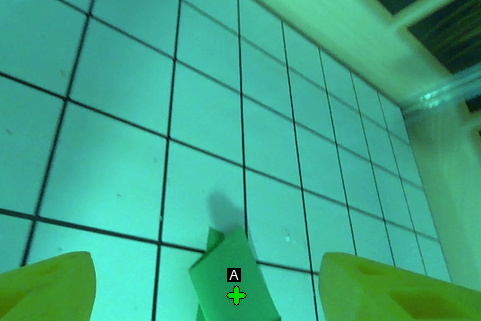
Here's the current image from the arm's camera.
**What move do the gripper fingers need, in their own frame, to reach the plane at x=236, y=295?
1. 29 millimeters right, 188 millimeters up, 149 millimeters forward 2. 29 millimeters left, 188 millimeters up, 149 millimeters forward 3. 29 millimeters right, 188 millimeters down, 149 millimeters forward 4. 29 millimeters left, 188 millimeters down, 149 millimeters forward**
3

